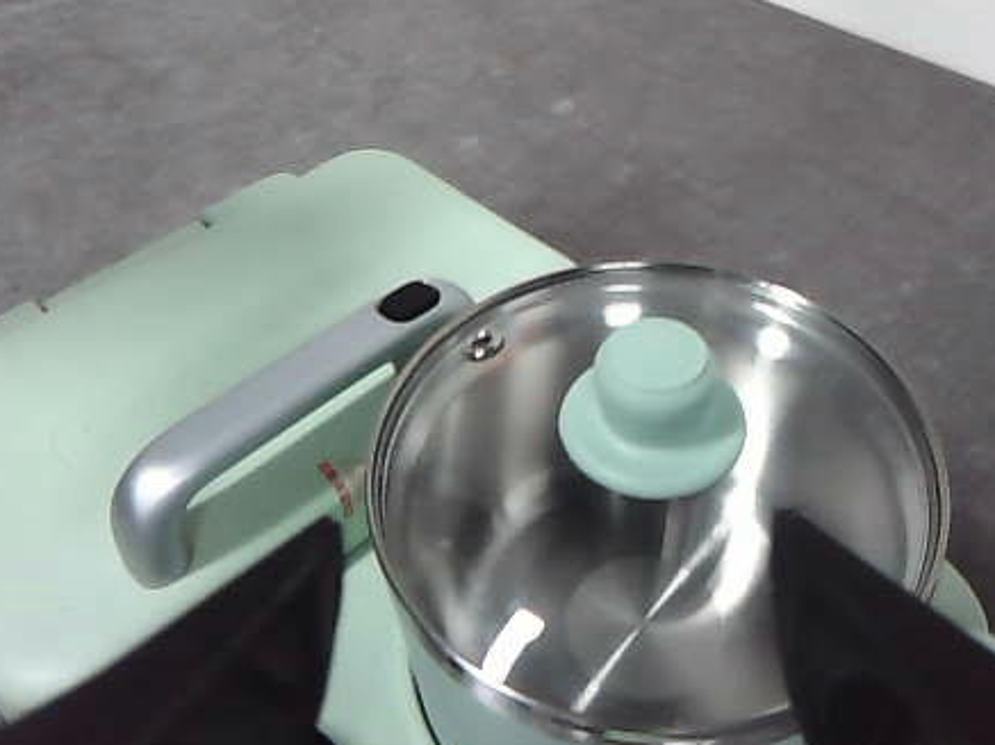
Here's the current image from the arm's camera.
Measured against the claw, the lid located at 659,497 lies right.
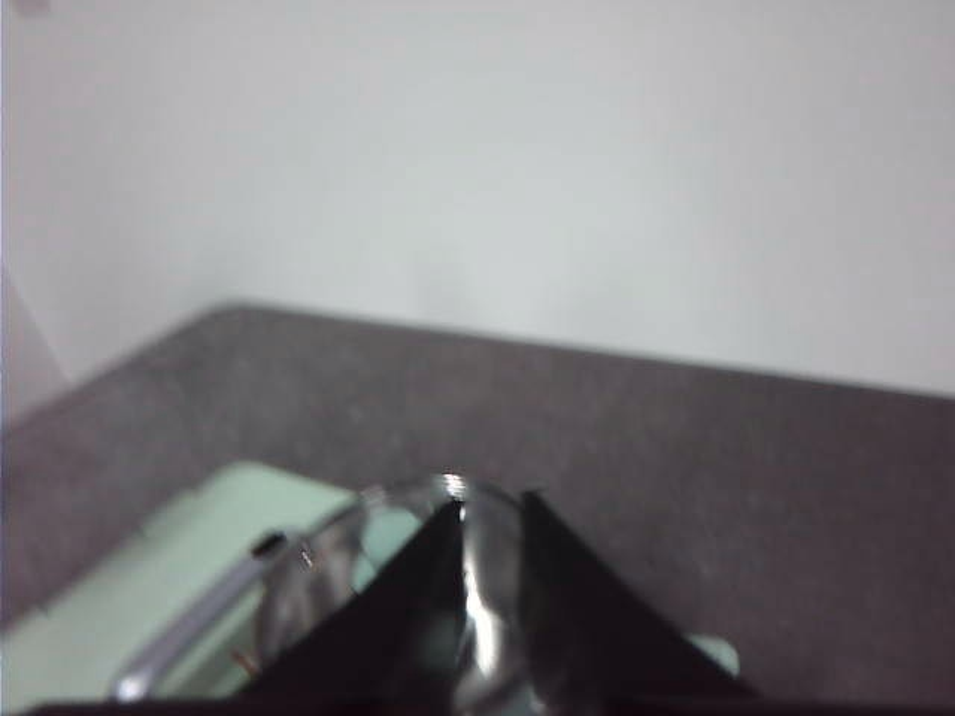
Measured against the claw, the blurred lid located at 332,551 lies left.
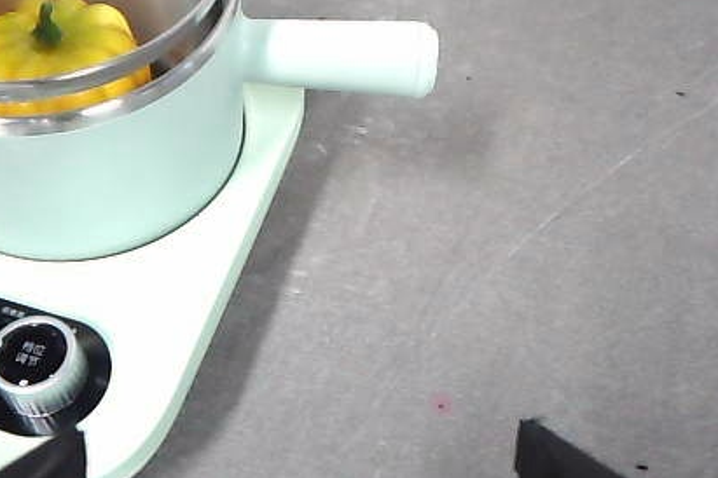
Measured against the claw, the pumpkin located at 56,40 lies left.
